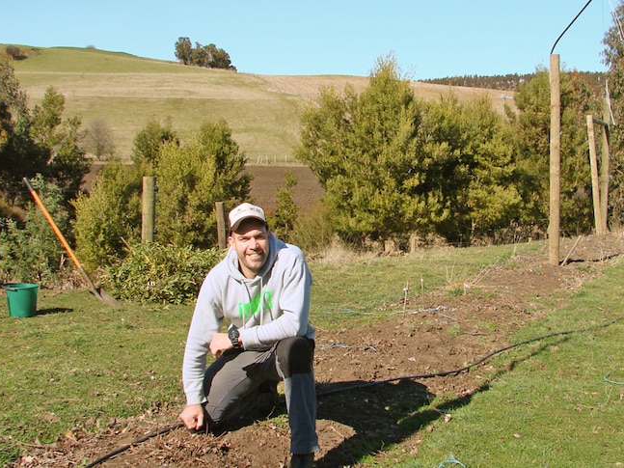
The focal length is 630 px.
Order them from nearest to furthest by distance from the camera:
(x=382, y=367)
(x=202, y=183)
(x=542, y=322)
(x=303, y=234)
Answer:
1. (x=382, y=367)
2. (x=542, y=322)
3. (x=202, y=183)
4. (x=303, y=234)

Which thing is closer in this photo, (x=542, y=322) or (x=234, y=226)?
(x=234, y=226)

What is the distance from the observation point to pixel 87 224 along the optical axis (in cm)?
1253

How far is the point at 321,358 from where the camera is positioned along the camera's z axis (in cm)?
597

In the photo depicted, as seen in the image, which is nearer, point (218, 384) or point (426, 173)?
point (218, 384)

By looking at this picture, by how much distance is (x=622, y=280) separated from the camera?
10332 millimetres

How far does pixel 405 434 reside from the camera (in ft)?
14.4

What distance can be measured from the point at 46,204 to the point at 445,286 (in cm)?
927

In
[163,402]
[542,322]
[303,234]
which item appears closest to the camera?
[163,402]

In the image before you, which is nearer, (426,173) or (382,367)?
(382,367)

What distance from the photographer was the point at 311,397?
3709 mm

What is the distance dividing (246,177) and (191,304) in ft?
33.2

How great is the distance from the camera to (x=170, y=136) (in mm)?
22688

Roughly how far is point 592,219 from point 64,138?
19872 mm

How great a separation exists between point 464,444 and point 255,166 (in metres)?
41.9

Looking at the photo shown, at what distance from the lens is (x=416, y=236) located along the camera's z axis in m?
18.4

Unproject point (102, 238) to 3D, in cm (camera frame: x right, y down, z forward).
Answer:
(-409, 9, 1259)

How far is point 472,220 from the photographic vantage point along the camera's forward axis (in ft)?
67.0

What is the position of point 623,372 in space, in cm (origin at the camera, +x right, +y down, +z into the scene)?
(289, 129, 571)

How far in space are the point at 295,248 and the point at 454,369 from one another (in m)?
2.60

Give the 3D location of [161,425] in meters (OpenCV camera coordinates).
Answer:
(-1.03, 1.31, 4.38)

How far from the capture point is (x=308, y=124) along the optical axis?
19.8 meters

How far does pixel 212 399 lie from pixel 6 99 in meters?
20.0
